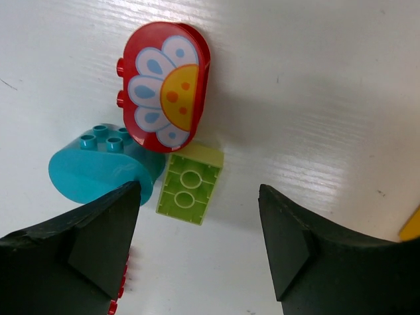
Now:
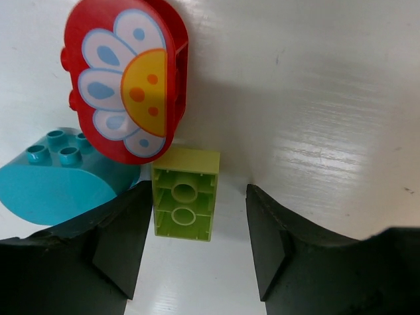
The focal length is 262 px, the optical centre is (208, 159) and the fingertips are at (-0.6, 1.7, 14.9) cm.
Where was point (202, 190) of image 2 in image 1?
[205, 180]
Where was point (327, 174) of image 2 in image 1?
[314, 175]
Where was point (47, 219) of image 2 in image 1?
[88, 198]
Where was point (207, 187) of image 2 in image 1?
[210, 177]
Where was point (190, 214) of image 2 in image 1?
[190, 198]
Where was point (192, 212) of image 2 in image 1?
[193, 197]
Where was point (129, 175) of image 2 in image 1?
[158, 161]
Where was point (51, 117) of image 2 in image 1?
[94, 114]
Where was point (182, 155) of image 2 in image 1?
[196, 148]
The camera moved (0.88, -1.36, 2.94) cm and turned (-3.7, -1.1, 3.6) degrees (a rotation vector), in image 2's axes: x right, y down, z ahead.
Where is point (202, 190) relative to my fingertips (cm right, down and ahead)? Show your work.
Same point in image 1: (205, 180)
Lens distortion: small
With the camera's turn undone = (205, 180) rotated by (3.7, 1.1, -3.6) degrees = (211, 163)
Parallax in y = 163 - 190 = -27 px
Pixels from centre = 163 - 159 = 4 px
Depth = (focal length * move down - pixels from centre * move ahead) / parallax = (262 * (-1.36) - 4 * 2.94) / (-27) = (-356.32 - 11.76) / (-27) = -368.08 / (-27) = 13.6 cm
Right of the camera = (x - centre x) * depth / focal length = (202 - 208) * 13.6 / 262 = -0.3 cm
Down from the camera = (y - centre y) * depth / focal length = (190 - 159) * 13.6 / 262 = 1.6 cm
Offset = (right, down, depth) - fingertips = (-0.3, 1.6, 13.6) - (-0.6, 1.7, 14.9) = (0.3, -0.1, -1.3) cm
Between the fingers? maybe
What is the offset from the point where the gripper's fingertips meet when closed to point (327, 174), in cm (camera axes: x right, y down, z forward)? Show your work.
Same point in image 1: (314, 175)
Lens distortion: small
With the camera's turn undone = (314, 175) rotated by (3.7, 1.1, -3.6) degrees = (320, 151)
Parallax in y = 151 - 174 = -23 px
Pixels from centre = 151 - 159 = -8 px
Depth = (focal length * move down - pixels from centre * move ahead) / parallax = (262 * (-1.36) - (-8) * 2.94) / (-23) = (-356.32 - (-23.52)) / (-23) = -332.8 / (-23) = 14.5 cm
Right of the camera = (x - centre x) * depth / focal length = (327 - 208) * 14.5 / 262 = 6.6 cm
Down from the camera = (y - centre y) * depth / focal length = (174 - 159) * 14.5 / 262 = 0.8 cm
Offset = (right, down, depth) - fingertips = (6.6, 0.8, 14.5) - (-0.6, 1.7, 14.9) = (7.2, -0.9, -0.4) cm
Between the fingers? no
